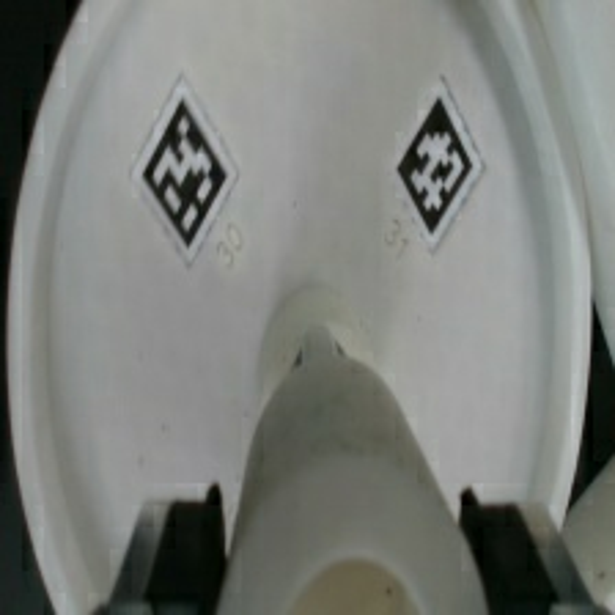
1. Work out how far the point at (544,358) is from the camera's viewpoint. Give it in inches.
6.8 in
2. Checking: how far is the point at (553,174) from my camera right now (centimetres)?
15.6 cm
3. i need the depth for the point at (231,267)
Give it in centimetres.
15.5 cm
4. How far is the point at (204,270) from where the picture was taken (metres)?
0.154 m
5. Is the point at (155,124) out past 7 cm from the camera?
yes
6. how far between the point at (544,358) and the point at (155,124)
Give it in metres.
0.154 m
